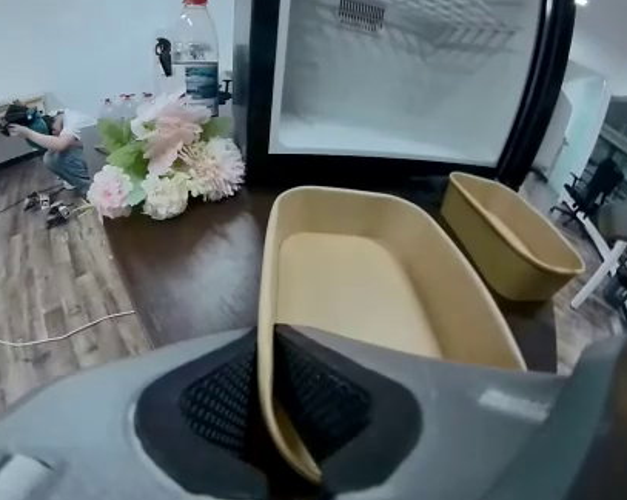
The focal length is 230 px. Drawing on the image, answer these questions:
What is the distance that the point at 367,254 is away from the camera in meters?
0.187

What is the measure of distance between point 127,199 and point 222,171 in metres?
0.086

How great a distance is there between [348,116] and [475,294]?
1.112 ft

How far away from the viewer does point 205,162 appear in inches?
7.11

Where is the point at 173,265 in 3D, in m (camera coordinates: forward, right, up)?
(0.147, -0.098, -0.014)

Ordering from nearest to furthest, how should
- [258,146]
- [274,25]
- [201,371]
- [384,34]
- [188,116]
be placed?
[201,371] → [274,25] → [188,116] → [258,146] → [384,34]

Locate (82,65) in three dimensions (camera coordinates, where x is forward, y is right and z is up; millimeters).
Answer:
(1203, -2376, 1874)

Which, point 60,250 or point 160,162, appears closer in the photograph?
point 160,162

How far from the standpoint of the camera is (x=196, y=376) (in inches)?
2.60

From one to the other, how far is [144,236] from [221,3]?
3492 millimetres

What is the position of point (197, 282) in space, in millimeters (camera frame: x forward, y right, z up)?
(144, -76, -24)

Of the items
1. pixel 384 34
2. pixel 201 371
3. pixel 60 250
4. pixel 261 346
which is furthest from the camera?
pixel 60 250

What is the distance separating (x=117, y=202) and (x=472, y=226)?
0.322 m

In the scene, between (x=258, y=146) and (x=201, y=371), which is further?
(x=258, y=146)

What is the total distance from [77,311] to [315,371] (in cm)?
120.4

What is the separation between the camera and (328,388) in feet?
0.264

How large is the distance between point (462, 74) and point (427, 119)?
0.116 m

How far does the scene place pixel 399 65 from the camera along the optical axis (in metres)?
0.364

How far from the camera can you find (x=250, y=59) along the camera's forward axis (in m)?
0.140

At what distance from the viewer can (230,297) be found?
0.467 feet

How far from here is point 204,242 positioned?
6.66 inches

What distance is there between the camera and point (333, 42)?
30.3cm

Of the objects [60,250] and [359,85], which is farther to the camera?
[60,250]
